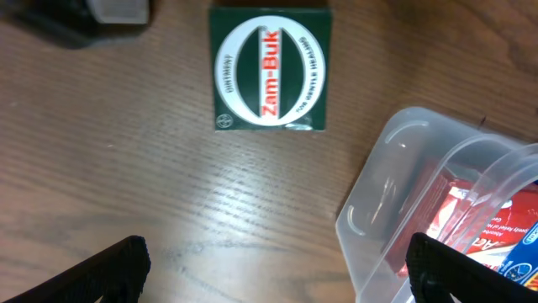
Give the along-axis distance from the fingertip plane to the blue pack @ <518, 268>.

7.6 cm

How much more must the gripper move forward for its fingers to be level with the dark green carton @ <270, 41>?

7.2 cm

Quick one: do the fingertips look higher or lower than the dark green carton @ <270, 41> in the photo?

Lower

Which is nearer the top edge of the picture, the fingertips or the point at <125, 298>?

The fingertips

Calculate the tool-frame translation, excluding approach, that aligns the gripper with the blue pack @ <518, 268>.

Right: 18.8 cm and down: 9.8 cm

